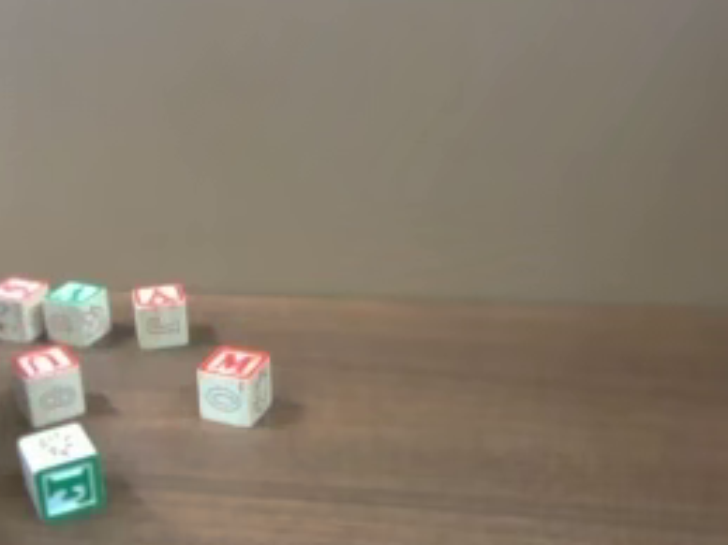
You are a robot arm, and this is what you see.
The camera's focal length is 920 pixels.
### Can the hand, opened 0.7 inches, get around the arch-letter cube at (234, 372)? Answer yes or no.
No

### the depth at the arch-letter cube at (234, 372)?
The depth of the arch-letter cube at (234, 372) is 0.481 metres.

